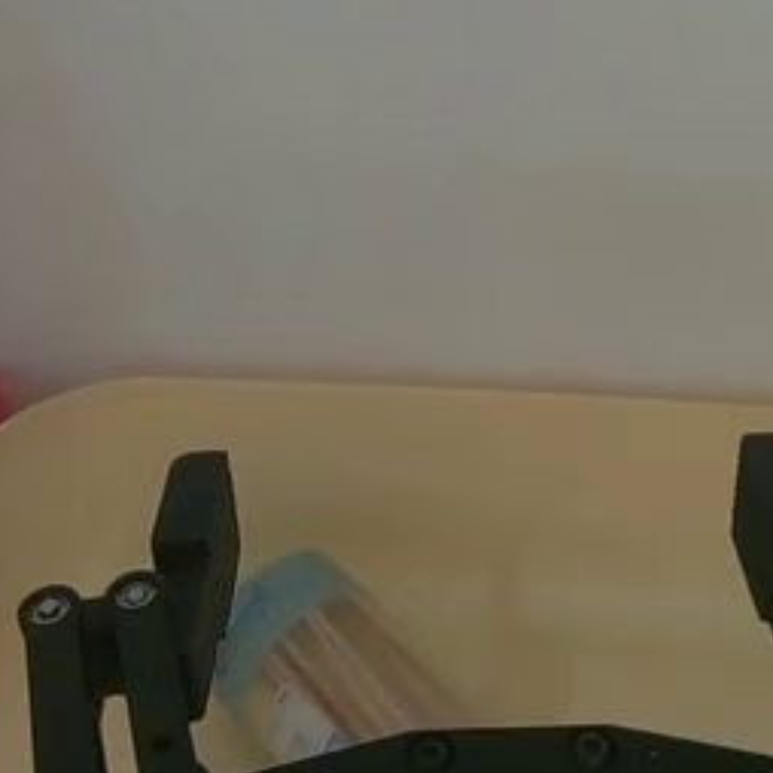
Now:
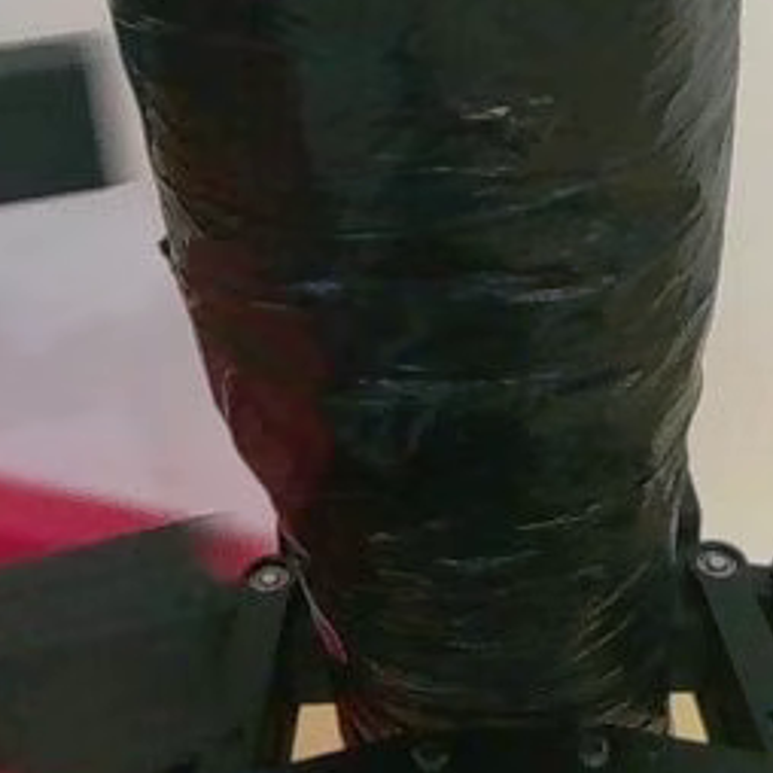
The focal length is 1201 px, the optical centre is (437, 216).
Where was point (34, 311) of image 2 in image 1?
out of view
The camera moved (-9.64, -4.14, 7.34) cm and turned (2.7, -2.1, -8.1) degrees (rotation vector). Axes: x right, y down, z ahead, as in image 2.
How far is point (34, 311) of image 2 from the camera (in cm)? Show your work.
Same point in image 1: out of view, so can't triangulate
Depth by eye ≈ 29.8 cm
